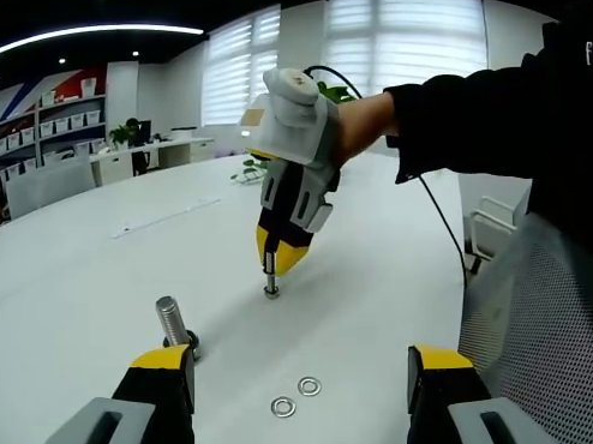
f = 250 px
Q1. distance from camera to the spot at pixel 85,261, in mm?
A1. 324 mm

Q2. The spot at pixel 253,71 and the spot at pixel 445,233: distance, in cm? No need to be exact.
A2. 352 cm

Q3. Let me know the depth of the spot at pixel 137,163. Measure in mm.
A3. 2531 mm

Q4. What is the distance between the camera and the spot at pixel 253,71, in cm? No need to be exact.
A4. 312 cm

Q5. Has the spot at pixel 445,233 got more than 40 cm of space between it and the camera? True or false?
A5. true

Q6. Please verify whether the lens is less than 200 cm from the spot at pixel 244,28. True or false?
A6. false

